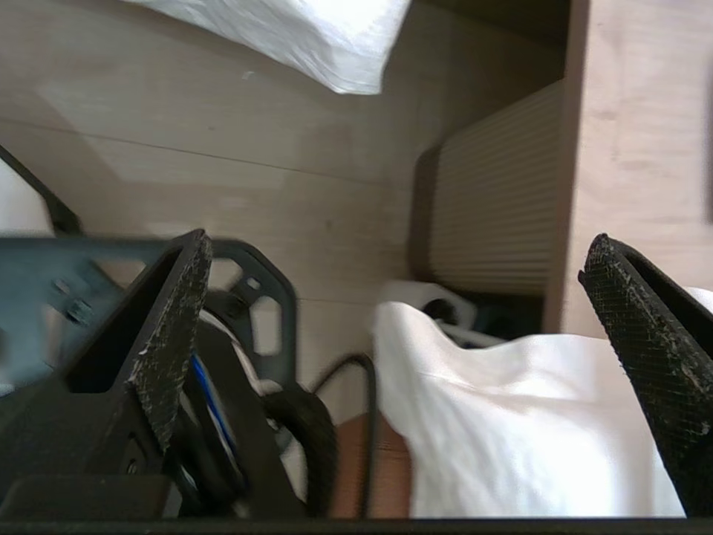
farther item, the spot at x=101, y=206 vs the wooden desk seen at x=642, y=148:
the spot at x=101, y=206
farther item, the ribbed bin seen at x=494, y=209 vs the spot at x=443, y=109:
the spot at x=443, y=109
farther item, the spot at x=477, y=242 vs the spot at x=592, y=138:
the spot at x=477, y=242
